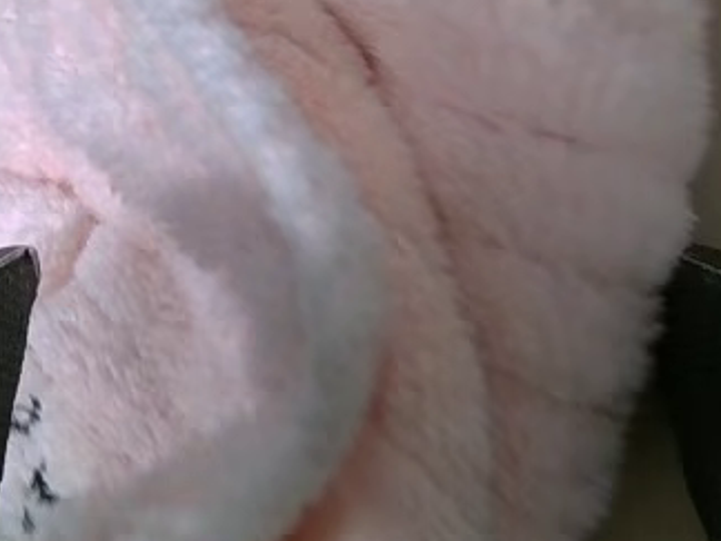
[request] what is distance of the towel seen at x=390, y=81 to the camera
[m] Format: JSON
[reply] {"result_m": 0.087}
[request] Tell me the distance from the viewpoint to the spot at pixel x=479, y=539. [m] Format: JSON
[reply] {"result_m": 0.081}
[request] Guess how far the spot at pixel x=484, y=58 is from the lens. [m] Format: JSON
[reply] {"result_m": 0.086}
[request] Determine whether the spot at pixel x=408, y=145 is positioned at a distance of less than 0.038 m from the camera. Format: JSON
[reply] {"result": false}
